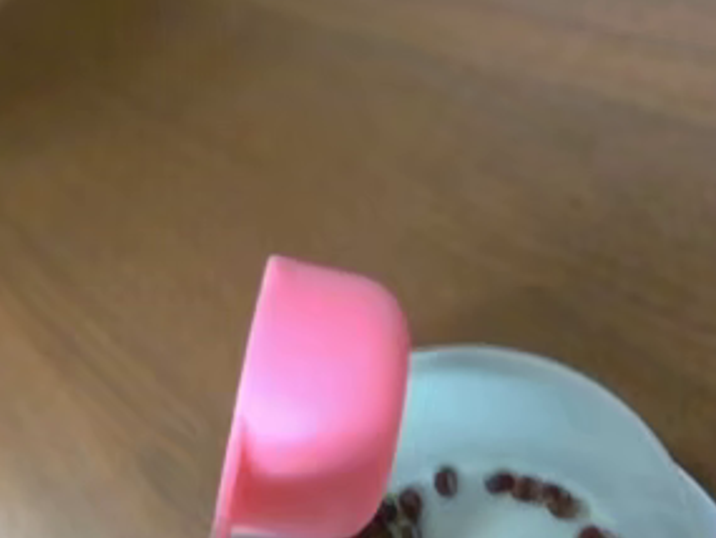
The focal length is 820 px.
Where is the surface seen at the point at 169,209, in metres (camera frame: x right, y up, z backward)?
(-0.114, 0.035, -0.481)

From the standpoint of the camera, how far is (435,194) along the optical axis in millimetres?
408

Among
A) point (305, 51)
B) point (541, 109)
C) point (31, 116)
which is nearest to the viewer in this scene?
point (541, 109)

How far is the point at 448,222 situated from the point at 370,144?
0.271 ft

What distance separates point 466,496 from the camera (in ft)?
0.82

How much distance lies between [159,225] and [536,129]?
21.4 centimetres

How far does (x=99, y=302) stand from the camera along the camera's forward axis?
450mm

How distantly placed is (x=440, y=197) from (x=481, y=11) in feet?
0.48

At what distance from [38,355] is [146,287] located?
0.242 feet

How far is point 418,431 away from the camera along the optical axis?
252mm

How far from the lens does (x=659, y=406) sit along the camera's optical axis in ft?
0.98

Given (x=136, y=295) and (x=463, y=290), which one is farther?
(x=136, y=295)

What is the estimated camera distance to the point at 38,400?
414mm

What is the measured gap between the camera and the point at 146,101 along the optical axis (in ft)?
1.89

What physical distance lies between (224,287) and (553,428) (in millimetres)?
225

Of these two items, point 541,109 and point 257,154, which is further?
point 257,154

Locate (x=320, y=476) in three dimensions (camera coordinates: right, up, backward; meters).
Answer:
(-0.006, -0.029, -0.114)

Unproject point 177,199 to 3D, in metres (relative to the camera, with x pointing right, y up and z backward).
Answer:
(-0.110, 0.042, -0.485)

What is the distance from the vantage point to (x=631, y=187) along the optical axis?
0.37 m

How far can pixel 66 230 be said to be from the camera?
0.51 metres

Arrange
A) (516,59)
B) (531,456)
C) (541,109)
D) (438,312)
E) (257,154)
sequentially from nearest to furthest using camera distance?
(531,456)
(438,312)
(541,109)
(516,59)
(257,154)

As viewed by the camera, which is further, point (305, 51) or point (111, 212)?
point (305, 51)

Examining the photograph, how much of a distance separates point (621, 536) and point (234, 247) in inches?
10.36
